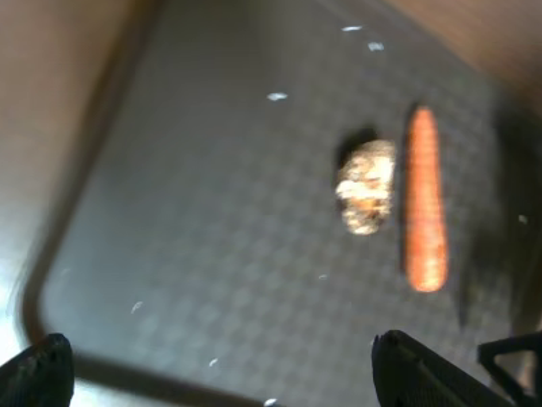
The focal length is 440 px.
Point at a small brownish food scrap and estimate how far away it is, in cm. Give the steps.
Pixel: (364, 187)
Opposite edges: (359, 234), (369, 142)
Size in pixels = √((369 - 359)² + (234 - 142)²) = 93 px
Actual size ≈ 6.8 cm
Distance from the camera = focal length · actual size / size in pixels = 440 · 6.8 / 93 = 32.2 cm
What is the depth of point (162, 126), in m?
0.267
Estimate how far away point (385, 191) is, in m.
0.318
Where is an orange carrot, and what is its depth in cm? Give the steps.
Pixel: (425, 207)
Opposite edges: (426, 108), (426, 291)
Size in pixels = 291 - 108 = 183 px
Actual size ≈ 13.6 cm
Distance from the camera = focal length · actual size / size in pixels = 440 · 13.6 / 183 = 32.7 cm
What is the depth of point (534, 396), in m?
0.273
